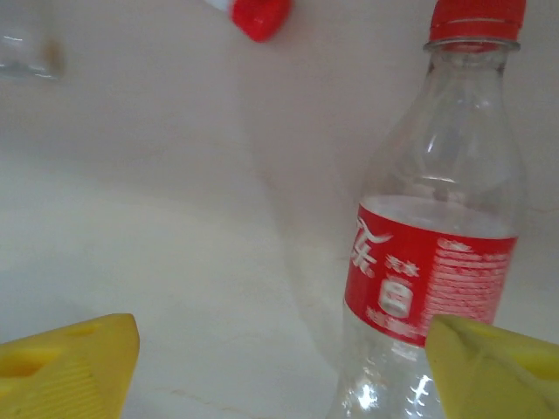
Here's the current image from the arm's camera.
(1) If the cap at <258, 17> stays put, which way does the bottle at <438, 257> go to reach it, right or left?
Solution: left
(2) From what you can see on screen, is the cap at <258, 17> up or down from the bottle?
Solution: up
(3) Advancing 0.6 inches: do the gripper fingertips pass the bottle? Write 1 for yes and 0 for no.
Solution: 0
